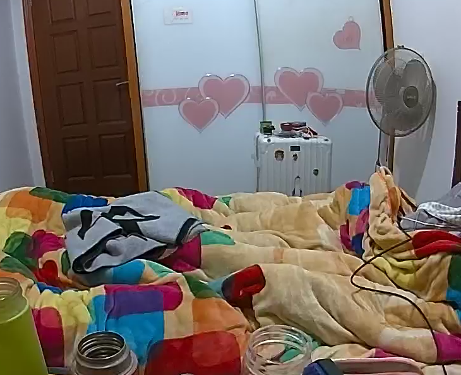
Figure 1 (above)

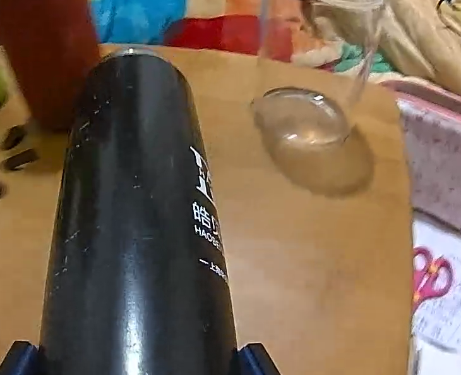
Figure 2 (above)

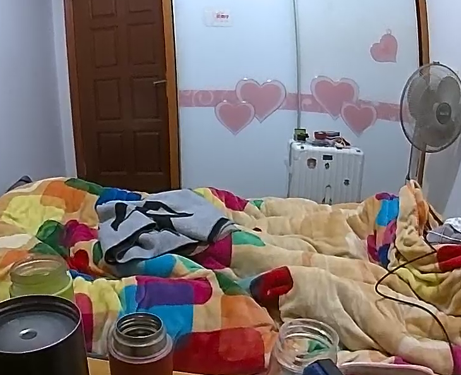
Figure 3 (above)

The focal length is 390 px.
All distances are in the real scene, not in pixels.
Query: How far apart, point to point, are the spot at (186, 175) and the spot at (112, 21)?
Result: 137 centimetres
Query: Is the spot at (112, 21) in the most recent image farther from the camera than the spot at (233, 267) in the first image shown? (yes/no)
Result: yes
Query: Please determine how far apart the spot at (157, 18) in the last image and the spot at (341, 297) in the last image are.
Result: 255 centimetres
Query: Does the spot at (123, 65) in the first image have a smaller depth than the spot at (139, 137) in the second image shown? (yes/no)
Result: no
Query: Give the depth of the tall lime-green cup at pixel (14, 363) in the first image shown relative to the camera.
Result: 28 centimetres
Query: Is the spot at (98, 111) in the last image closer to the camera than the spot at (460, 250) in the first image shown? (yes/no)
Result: no
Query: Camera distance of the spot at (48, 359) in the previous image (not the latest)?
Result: 9 centimetres
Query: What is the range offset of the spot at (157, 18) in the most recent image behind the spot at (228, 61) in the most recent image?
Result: 47 centimetres
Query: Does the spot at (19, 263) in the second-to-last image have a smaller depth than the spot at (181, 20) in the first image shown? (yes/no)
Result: yes
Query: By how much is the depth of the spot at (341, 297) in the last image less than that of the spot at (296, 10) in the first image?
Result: 140 centimetres
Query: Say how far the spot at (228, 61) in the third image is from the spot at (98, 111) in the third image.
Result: 121 centimetres
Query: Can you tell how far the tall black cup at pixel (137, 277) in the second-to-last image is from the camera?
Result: 10 centimetres
